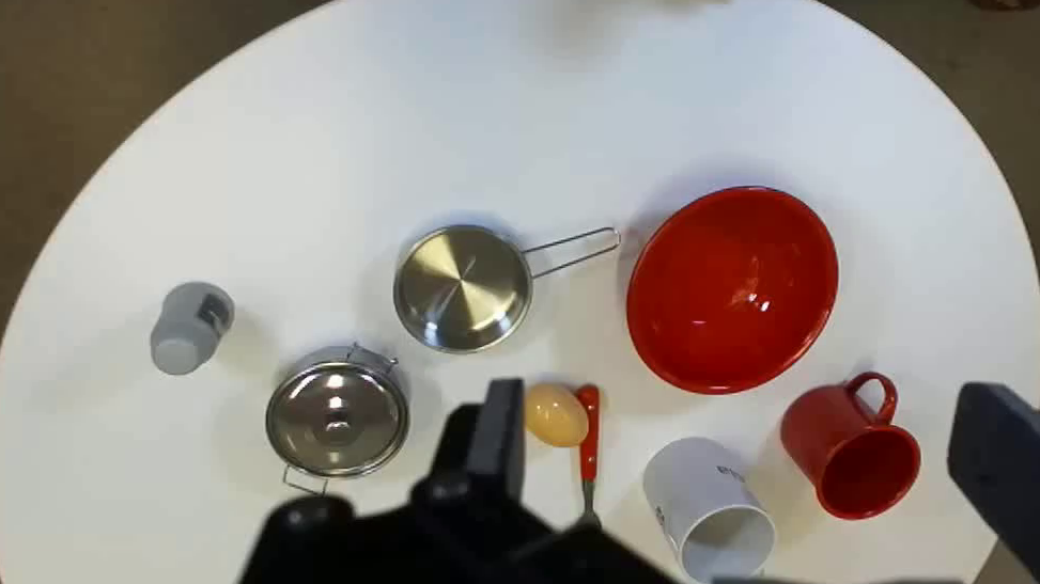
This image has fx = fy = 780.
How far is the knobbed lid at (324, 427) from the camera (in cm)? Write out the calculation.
True span ≈ 9.7 cm
Opposite edges: (281, 456), (393, 381)
Span in the image = √((393 − 281)² + (456 − 381)²) = 135 px
Depth = focal length × true span ÷ span in the image = 780 × 9.7 ÷ 135 = 56.0 cm
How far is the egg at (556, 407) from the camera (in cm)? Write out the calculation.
True span ≈ 4.7 cm
Opposite edges: (556, 384), (556, 445)
Span in the image = 445 − 384 = 61 px
Depth = focal length × true span ÷ span in the image = 780 × 4.7 ÷ 61 = 60.1 cm
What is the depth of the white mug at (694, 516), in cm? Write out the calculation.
True span ≈ 7.6 cm
Opposite edges: (663, 533), (747, 490)
Span in the image = √((747 − 663)² + (533 − 490)²) = 94 px
Depth = focal length × true span ÷ span in the image = 780 × 7.6 ÷ 94 = 63.1 cm
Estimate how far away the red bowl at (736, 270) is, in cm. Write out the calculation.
True span ≈ 16.5 cm
Opposite edges: (652, 369), (812, 210)
Span in the image = √((812 − 652)² + (369 − 210)²) = 226 px
Depth = focal length × true span ÷ span in the image = 780 × 16.5 ÷ 226 = 56.9 cm
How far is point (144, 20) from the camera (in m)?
1.17
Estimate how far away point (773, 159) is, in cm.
59.5
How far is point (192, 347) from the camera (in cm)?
49.7
